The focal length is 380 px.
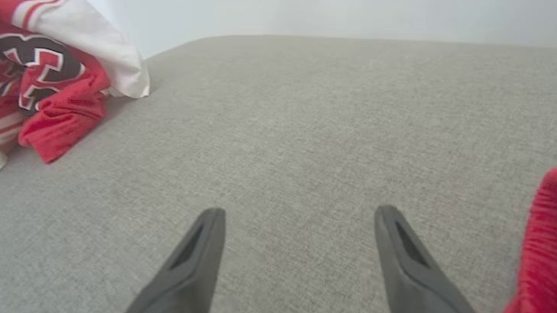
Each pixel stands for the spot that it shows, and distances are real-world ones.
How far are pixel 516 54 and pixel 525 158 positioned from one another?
0.13 meters

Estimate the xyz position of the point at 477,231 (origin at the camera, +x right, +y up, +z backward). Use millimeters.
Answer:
(77, -29, -135)

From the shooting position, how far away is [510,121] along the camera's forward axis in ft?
0.61

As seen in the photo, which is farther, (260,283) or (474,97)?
(474,97)

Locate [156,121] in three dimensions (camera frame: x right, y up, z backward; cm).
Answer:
(-9.6, 2.7, -31.1)

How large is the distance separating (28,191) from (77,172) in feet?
0.14

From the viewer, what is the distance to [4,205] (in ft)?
0.93

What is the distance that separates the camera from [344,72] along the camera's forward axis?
295 millimetres

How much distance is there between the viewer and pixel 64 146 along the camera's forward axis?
1.038ft

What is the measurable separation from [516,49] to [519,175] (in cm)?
15.6

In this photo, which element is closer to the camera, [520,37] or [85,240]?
[85,240]

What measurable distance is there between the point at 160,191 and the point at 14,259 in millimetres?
96

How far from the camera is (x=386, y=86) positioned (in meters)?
0.26

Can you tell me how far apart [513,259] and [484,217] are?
2.3 centimetres

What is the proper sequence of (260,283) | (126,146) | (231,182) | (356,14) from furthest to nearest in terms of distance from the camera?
1. (356,14)
2. (126,146)
3. (231,182)
4. (260,283)

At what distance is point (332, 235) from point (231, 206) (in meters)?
0.06

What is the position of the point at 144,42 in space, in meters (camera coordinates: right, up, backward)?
(-0.342, 0.290, -1.037)

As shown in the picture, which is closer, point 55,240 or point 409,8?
point 55,240

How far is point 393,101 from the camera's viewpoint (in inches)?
9.25

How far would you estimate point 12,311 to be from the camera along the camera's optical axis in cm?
18.9

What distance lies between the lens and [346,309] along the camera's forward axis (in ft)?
0.41

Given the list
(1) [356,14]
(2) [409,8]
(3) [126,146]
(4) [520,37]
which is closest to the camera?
(3) [126,146]

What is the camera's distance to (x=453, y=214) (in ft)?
0.48
